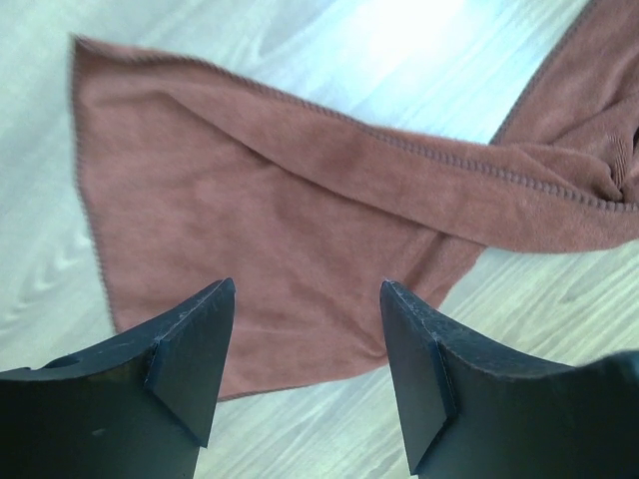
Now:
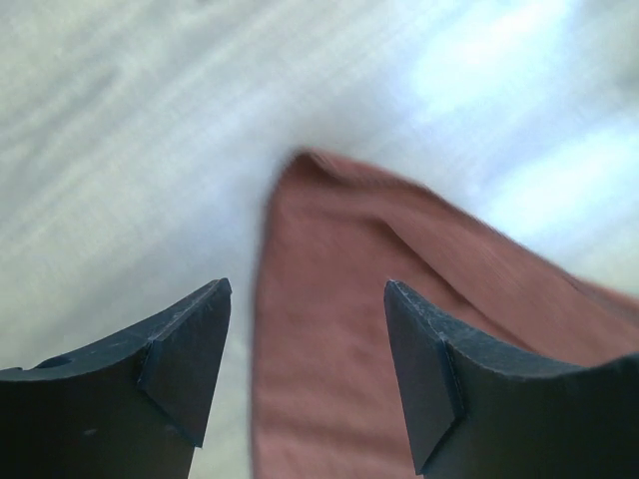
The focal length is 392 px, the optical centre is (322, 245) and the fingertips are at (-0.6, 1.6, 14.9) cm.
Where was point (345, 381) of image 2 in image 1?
[186, 257]
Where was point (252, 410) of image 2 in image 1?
[109, 299]
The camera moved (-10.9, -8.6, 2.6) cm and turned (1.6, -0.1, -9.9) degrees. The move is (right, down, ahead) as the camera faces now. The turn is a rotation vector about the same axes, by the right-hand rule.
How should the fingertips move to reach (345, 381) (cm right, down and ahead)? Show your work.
In image 1: (186, 257)
Lens distortion: small
With the camera's turn undone = (186, 257) rotated by (-1.6, 0.1, 9.9) degrees = (186, 244)
Shift in x = 186 - 345 = -159 px
Pixels from centre = 186 - 322 = -136 px
Depth = (focal length × move right - pixels from centre × move ahead) / shift = (392 × (-10.9) - (-136) × 2.6) / (-159) = (-4272.8 - (-353.6)) / (-159) = -3919.2 / (-159) = 24.6 cm
Right of the camera = (x - centre x) × depth / focal length = (345 - 322) × 24.6 / 392 = 1.4 cm
Down from the camera = (y - centre y) × depth / focal length = (381 - 245) × 24.6 / 392 = 8.5 cm
Offset = (right, down, depth) - fingertips = (1.4, 8.5, 24.6) - (-0.6, 1.6, 14.9) = (2.0, 6.9, 9.7) cm
If I closed now, would that point be between the fingertips? no
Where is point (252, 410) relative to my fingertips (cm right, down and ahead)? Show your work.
In image 1: (109, 299)
Lens distortion: small
With the camera's turn undone = (109, 299) rotated by (-1.6, 0.1, 9.9) degrees = (102, 273)
Shift in x = 102 - 252 = -150 px
Pixels from centre = 102 - 322 = -220 px
Depth = (focal length × move right - pixels from centre × move ahead) / shift = (392 × (-10.9) - (-220) × 2.6) / (-150) = (-4272.8 - (-572)) / (-150) = -3700.8 / (-150) = 24.7 cm
Right of the camera = (x - centre x) × depth / focal length = (252 - 322) × 24.7 / 392 = -4.4 cm
Down from the camera = (y - centre y) × depth / focal length = (410 - 245) × 24.7 / 392 = 10.4 cm
Offset = (right, down, depth) - fingertips = (-4.4, 10.4, 24.7) - (-0.6, 1.6, 14.9) = (-3.8, 8.8, 9.8) cm
If I closed now, would that point be between the fingertips? no
